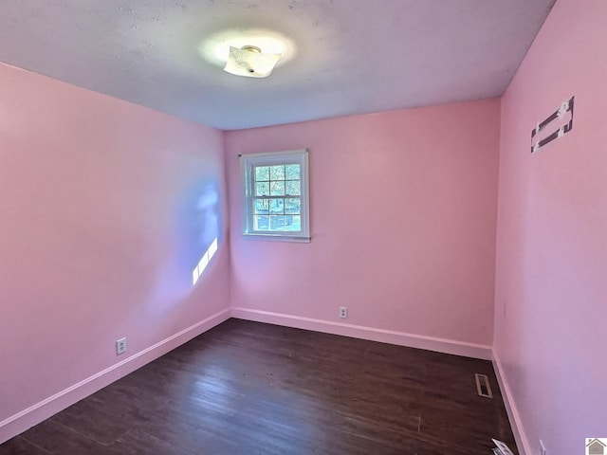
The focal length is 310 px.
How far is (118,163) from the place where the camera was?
2.58m

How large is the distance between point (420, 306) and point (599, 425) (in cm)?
219

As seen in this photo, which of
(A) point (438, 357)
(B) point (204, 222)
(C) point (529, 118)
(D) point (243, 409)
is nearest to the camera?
(C) point (529, 118)

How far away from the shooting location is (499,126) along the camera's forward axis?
8.86 feet

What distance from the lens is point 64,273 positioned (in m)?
2.25

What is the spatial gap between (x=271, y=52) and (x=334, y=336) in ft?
9.26

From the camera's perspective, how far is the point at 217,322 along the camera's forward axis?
3.83 metres

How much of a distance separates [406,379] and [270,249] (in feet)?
6.59

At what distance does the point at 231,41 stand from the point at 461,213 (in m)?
2.40

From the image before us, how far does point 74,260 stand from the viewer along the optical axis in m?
2.30

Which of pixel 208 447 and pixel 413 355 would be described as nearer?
pixel 208 447

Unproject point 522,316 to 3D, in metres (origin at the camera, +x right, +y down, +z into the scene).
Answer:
(1.32, 0.54, 1.87)

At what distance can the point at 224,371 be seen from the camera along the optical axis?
2.76m

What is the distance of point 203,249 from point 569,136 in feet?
10.8

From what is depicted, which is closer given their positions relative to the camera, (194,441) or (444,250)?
(194,441)

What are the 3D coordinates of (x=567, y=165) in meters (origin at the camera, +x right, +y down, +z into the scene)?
(1.06, -0.25, 1.24)

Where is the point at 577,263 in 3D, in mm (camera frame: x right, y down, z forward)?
(1003, 130, 1132)

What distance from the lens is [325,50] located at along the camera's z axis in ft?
5.96

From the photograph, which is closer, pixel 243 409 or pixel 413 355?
pixel 243 409

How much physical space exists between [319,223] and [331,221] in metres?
0.15

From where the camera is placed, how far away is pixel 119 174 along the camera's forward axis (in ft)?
8.54

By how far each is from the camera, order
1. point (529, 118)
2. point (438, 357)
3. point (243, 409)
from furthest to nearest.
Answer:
point (438, 357) → point (243, 409) → point (529, 118)

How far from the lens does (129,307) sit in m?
2.72
